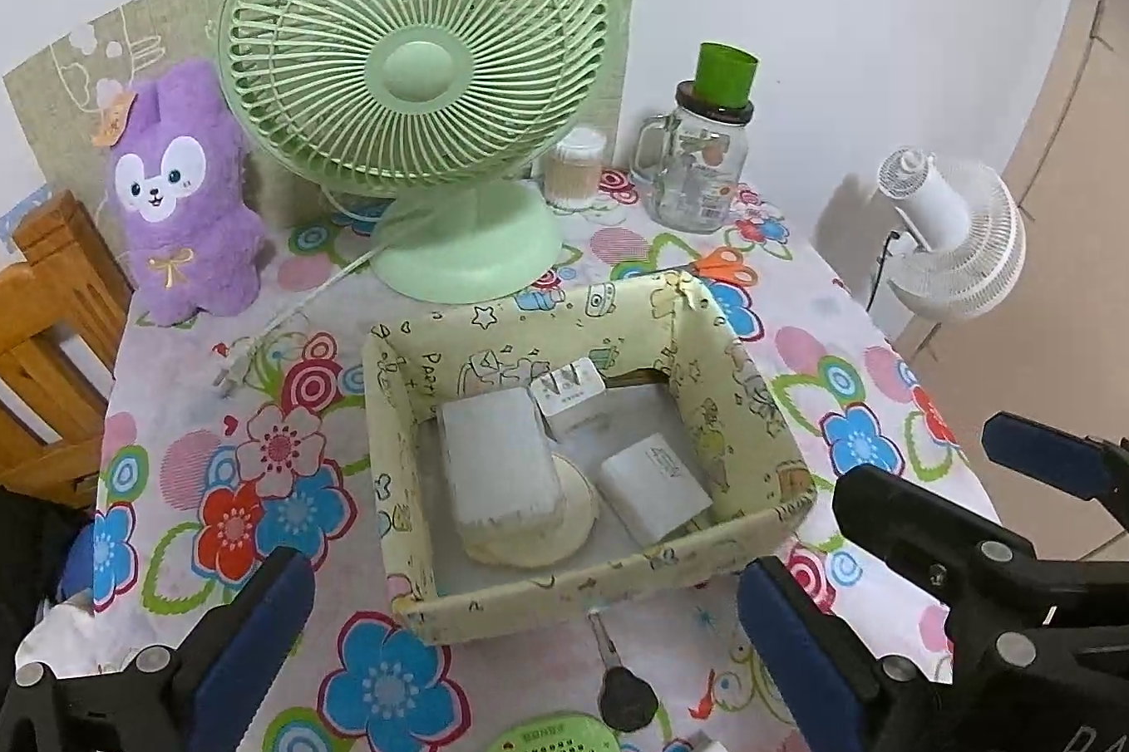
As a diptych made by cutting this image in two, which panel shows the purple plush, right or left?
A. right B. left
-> B
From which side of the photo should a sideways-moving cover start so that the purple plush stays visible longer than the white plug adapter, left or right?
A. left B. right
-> B
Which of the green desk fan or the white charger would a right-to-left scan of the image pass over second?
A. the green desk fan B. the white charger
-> A
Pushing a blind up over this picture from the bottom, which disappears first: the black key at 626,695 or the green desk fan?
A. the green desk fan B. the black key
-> B
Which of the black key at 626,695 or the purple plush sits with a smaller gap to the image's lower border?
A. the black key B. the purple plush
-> A
